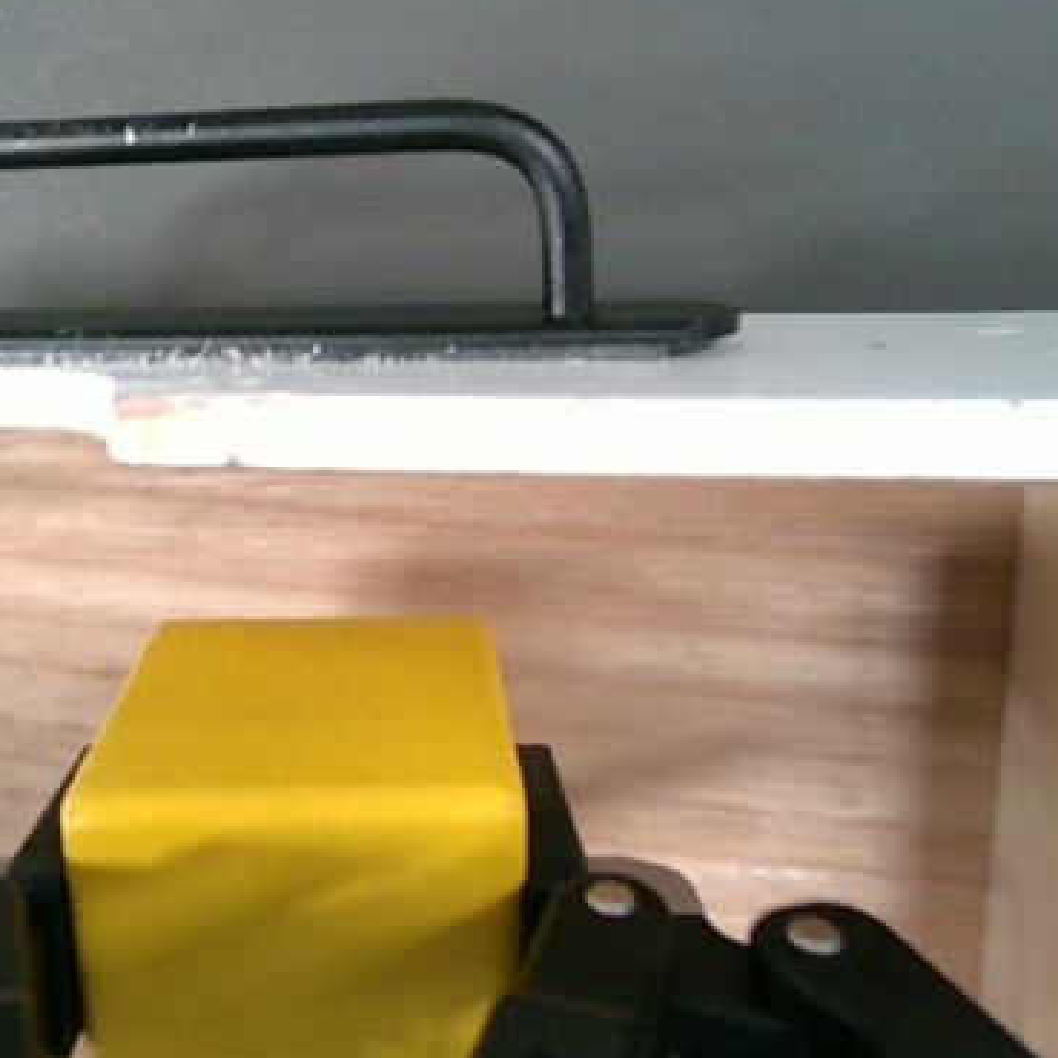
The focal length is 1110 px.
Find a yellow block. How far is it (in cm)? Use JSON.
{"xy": [291, 824], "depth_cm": 11.9}
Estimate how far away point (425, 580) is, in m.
0.202
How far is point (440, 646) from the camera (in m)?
0.157
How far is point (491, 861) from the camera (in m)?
0.119
